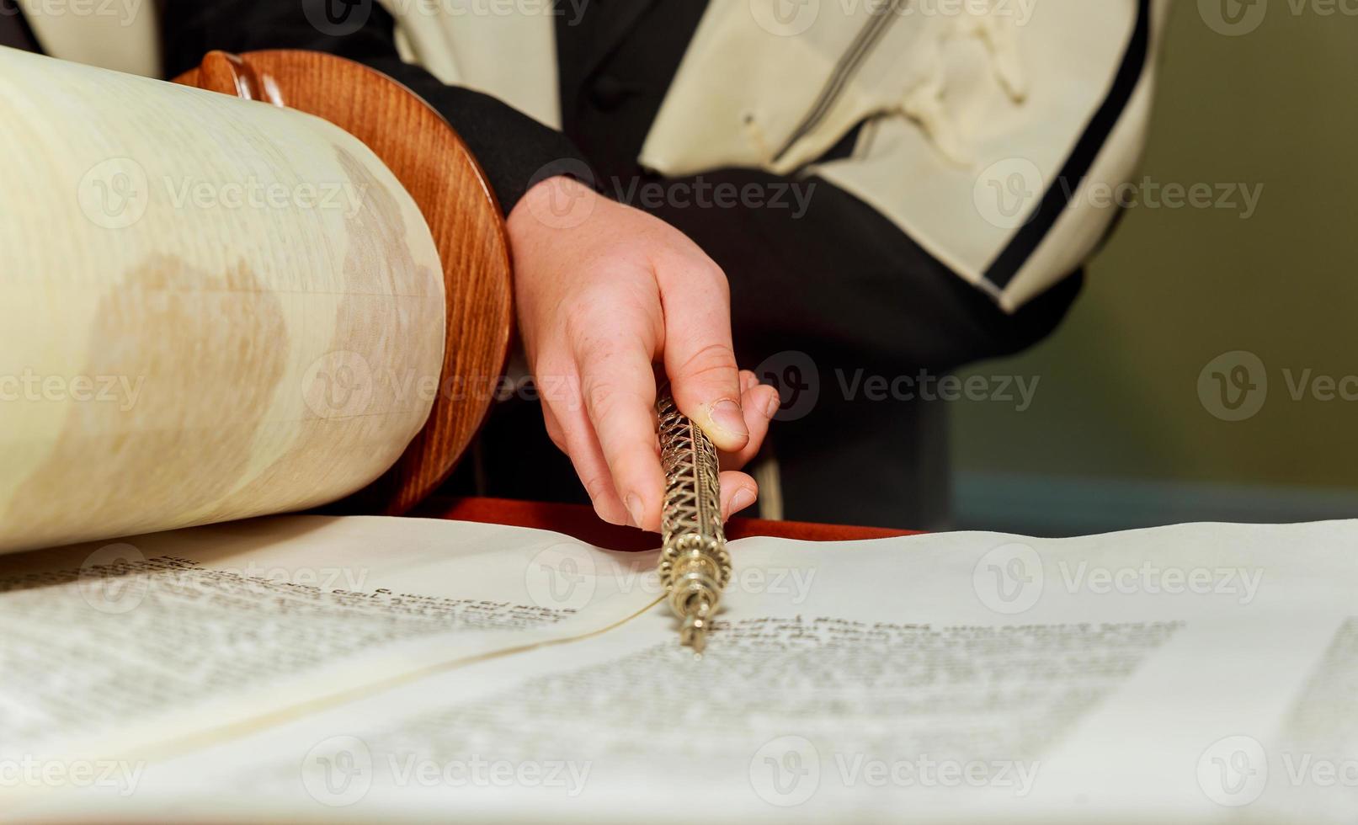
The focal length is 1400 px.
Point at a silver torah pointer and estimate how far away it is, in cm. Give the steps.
Location: (691, 525)
Endpoints: (667, 390), (700, 650)
Size in the image = √((700 − 667)² + (650 − 390)²) = 262 px
Real size ≈ 9.9 cm
Distance = focal length × real size ÷ size in the image = 1400 × 9.9 ÷ 262 = 52.9 cm
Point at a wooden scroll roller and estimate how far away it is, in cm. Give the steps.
Location: (444, 216)
Endpoints: (338, 57), (476, 428)
Size in the image = √((476 − 338)² + (428 − 57)²) = 396 px
Real size ≈ 19.3 cm
Distance = focal length × real size ÷ size in the image = 1400 × 19.3 ÷ 396 = 68.2 cm
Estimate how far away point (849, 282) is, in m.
0.995
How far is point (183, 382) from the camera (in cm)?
53.2
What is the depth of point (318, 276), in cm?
58.3
